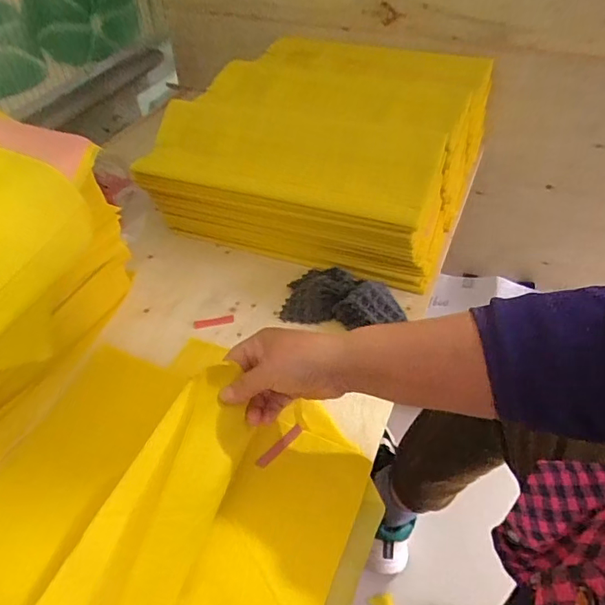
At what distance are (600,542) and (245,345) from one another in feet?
0.93

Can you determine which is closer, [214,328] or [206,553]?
[206,553]

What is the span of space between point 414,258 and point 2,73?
0.63 m

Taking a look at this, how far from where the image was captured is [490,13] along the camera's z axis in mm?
756

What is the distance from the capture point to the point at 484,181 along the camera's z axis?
3.027ft

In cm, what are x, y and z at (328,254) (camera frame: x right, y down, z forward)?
(3.3, -6.1, 61.4)

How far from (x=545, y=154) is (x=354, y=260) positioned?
1.564 ft

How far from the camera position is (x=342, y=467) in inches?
17.40

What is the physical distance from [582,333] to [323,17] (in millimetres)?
741

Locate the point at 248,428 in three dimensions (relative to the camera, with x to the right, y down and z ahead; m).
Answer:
(-0.048, 0.113, 0.430)

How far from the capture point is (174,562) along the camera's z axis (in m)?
0.36

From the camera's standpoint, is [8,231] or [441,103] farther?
[441,103]

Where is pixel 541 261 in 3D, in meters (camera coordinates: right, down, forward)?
(0.470, -0.081, 0.949)

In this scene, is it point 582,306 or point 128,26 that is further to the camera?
point 128,26

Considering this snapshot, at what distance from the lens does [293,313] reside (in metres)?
0.57

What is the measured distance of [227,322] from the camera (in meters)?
0.57

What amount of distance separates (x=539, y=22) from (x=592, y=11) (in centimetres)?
7.0

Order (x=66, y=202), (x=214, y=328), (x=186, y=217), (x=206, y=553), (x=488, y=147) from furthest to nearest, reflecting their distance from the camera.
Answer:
(x=488, y=147)
(x=186, y=217)
(x=214, y=328)
(x=66, y=202)
(x=206, y=553)

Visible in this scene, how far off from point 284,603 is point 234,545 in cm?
6.0

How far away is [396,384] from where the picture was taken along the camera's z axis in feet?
1.25

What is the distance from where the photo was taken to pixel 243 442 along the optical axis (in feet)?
1.40

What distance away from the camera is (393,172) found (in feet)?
1.78

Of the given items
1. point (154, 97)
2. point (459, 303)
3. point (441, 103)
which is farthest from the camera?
point (154, 97)
